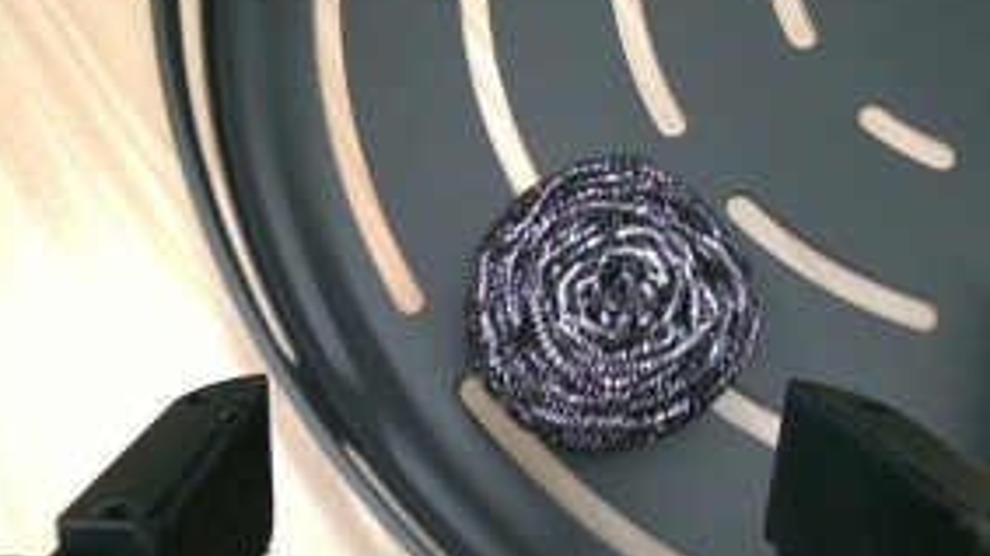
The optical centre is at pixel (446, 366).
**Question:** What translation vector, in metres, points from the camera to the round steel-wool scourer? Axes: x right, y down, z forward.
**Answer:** (0.032, -0.012, 0.148)

